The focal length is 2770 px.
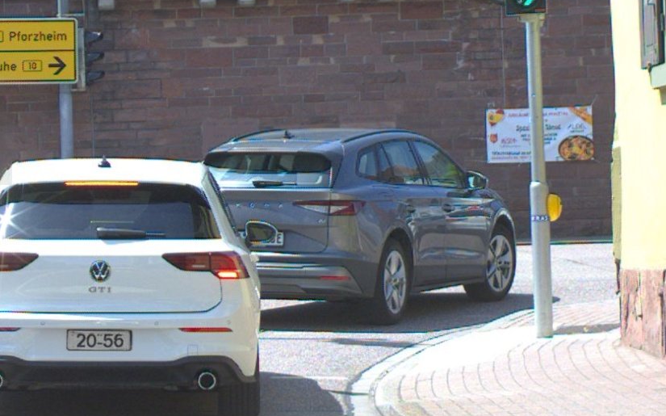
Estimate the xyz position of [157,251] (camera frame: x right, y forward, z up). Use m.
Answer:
(-0.93, 14.61, -0.23)

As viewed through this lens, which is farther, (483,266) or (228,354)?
(483,266)

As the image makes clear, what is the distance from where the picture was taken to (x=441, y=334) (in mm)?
21922

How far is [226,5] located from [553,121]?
5522 mm

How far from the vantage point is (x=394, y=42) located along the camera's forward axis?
4402cm

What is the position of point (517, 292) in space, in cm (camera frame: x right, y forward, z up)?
(169, 2543, -77)

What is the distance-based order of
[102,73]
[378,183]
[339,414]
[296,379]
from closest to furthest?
1. [339,414]
2. [296,379]
3. [378,183]
4. [102,73]

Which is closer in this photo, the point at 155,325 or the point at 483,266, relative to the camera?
the point at 155,325

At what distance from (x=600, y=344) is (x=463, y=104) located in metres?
25.0

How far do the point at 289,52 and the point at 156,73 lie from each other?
7.05 ft

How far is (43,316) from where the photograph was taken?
14.6 m

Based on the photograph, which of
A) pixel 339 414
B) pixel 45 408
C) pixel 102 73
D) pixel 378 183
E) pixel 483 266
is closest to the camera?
pixel 45 408

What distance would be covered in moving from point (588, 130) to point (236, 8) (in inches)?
234

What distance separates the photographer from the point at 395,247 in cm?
2247

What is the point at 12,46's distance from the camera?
4290 cm

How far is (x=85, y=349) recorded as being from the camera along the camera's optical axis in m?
14.6

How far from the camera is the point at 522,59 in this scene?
145 feet

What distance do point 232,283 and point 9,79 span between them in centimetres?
2870

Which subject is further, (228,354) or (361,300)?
(361,300)

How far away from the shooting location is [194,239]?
48.2 feet

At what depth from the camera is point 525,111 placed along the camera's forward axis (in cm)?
4418

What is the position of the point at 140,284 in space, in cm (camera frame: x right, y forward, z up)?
(-102, 1460, -40)

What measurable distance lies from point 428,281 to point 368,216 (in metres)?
1.22
